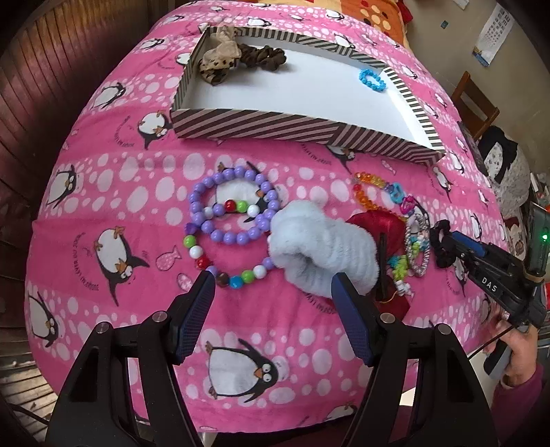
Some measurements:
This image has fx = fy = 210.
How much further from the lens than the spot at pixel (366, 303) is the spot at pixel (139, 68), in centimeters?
by 10.8cm
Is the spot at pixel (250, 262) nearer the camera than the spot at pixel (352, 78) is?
yep
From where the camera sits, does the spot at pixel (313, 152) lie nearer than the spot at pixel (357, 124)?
yep
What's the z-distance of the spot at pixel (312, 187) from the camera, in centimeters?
About 18.4cm.
